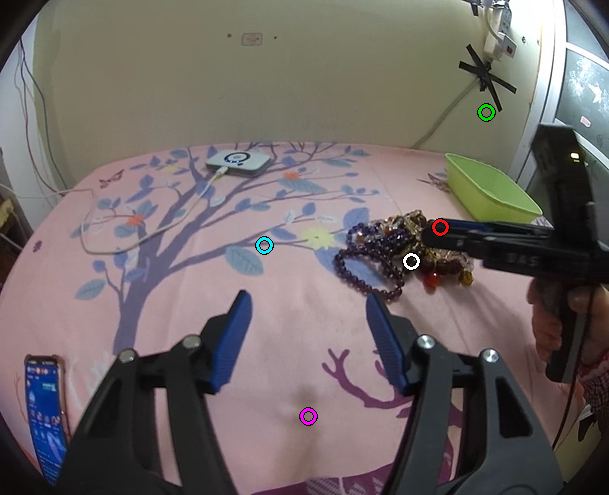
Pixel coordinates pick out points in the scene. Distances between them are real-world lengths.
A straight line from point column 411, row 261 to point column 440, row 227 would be 0.046m long.
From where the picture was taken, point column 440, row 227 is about 0.178m away.
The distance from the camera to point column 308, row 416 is 0.121m.
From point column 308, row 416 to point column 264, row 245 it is 0.158m.
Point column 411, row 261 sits 0.208m from the camera.
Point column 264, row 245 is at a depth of 0.227m.
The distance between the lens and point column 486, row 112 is 0.390m.
